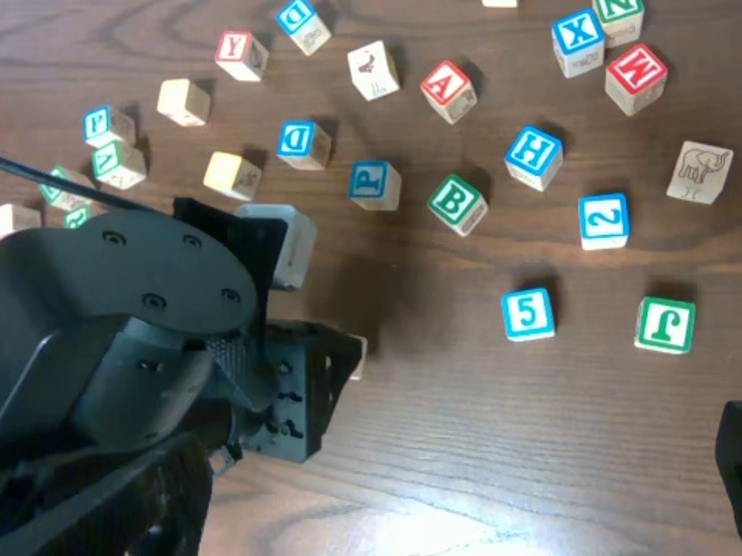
Q1. To push the pale picture cube at (663, 325) aside, should the gripper travel along the left or right part of the frame?
A1. right

Q2. Suppose the yellow cube at (231, 178) gets packed so it sits right over the pale picture cube at (663, 325). In the photo, does the yellow cube at (231, 178) move right or left?
A2. right

